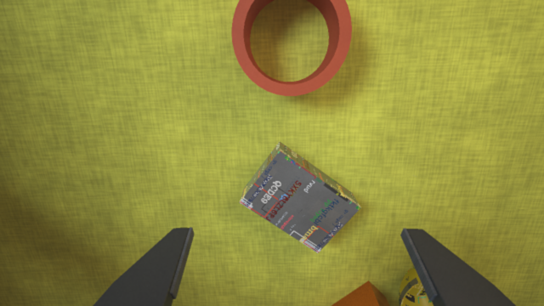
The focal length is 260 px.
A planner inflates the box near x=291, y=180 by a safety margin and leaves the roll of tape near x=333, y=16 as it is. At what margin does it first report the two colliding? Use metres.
0.053
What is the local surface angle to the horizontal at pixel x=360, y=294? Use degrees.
90
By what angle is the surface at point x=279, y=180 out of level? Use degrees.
0
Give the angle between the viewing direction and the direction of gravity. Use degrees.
18
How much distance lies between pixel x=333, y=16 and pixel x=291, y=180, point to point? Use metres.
0.149
